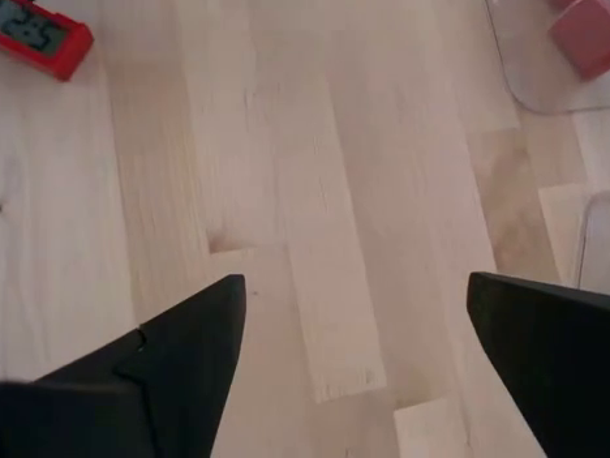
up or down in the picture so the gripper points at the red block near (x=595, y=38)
Up, as the camera sees it.
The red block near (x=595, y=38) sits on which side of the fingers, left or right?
Right, judging by the image.
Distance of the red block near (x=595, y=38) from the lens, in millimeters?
Estimated at 308 millimeters.
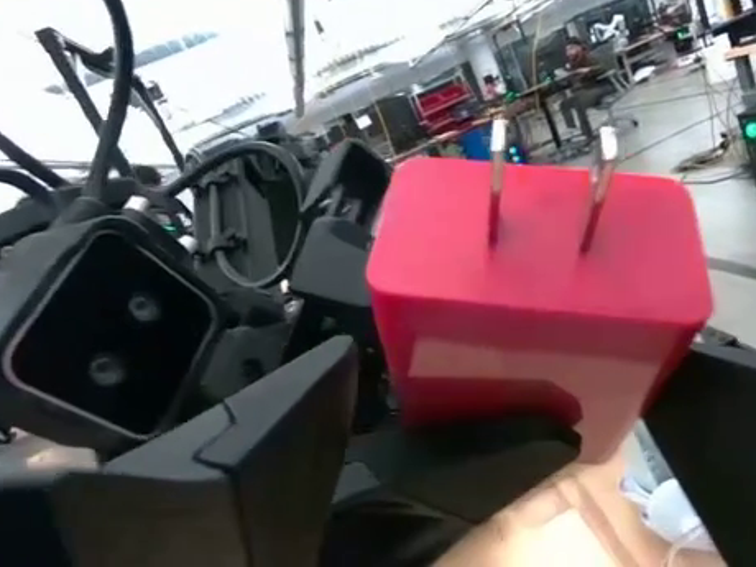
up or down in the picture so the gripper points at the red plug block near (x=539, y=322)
Up, as the camera sees it.
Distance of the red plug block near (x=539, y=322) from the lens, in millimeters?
Estimated at 74 millimeters.
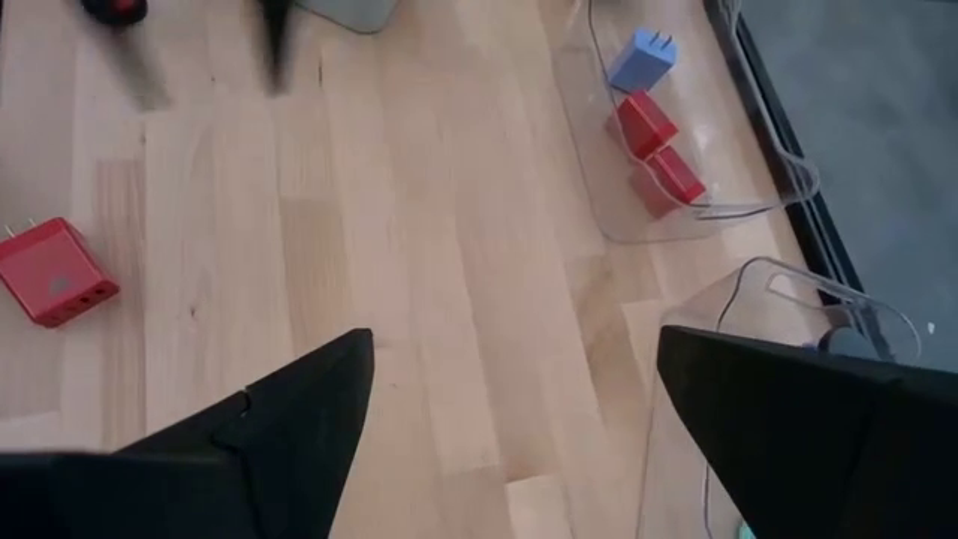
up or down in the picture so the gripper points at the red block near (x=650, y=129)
Up, as the camera sees it.
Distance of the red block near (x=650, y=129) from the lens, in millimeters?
Estimated at 461 millimeters.
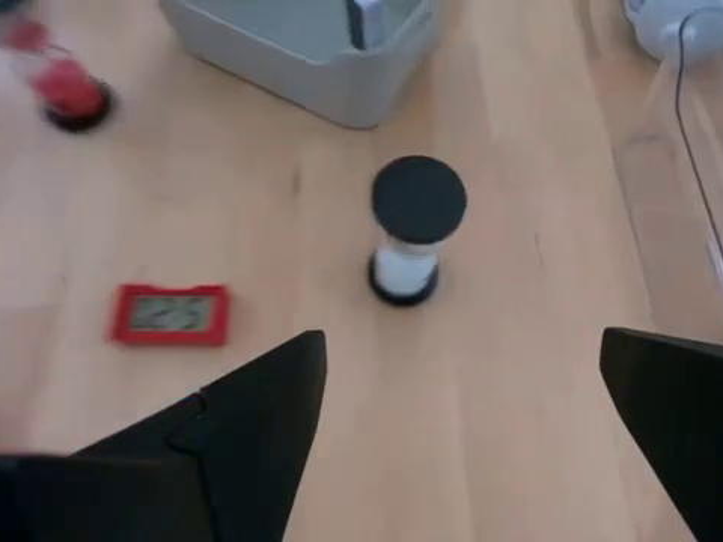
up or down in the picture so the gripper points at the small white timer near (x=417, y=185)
Up, as the camera sees it.
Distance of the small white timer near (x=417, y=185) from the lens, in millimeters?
Estimated at 234 millimeters.
